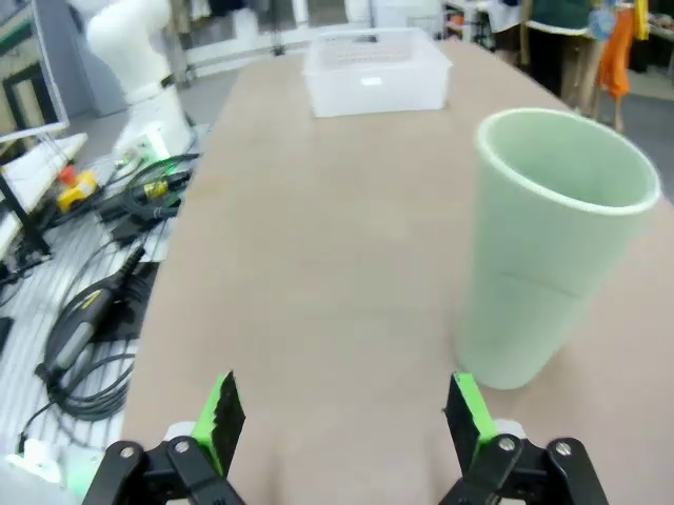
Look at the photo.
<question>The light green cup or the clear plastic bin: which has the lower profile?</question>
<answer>The clear plastic bin is less tall.</answer>
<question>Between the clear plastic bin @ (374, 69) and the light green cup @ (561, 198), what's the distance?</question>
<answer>I get 43.4 cm.</answer>
